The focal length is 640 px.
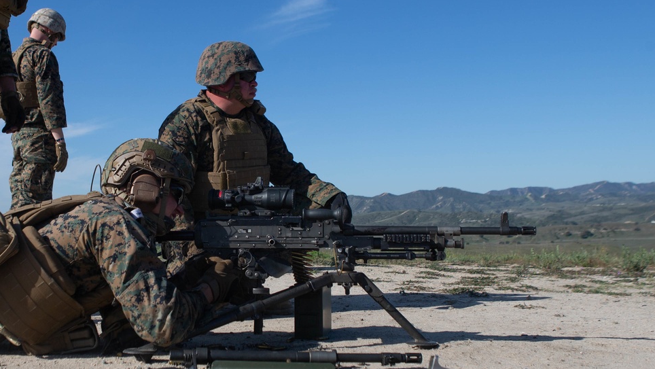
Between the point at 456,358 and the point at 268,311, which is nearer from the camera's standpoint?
the point at 456,358

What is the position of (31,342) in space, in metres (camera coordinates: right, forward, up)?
(-1.85, 3.97, -0.99)

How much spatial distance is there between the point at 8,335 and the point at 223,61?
122 inches

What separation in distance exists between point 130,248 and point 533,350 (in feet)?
9.22

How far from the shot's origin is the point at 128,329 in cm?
428

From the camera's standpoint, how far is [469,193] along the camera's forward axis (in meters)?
37.7

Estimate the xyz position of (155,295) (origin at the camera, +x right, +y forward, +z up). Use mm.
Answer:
(-963, 3565, -622)

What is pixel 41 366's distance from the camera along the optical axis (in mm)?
3872

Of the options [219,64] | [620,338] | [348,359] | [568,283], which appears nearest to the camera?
[348,359]

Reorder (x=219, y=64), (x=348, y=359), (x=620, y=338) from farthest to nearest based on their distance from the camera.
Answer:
(x=219, y=64), (x=620, y=338), (x=348, y=359)

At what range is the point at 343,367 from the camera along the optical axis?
12.7 ft

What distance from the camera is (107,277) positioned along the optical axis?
3.65m

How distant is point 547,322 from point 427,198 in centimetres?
3204

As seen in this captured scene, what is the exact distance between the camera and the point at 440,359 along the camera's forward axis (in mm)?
4121

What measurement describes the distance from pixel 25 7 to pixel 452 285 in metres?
5.70

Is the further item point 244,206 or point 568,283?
point 568,283

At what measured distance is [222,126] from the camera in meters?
6.03

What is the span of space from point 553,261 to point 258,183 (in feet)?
21.7

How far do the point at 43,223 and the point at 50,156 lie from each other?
117 inches

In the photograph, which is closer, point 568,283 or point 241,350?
point 241,350

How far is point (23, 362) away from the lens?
396cm

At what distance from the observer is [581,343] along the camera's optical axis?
4723 millimetres

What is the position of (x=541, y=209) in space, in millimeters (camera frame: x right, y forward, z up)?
(12385, 36825, -1456)
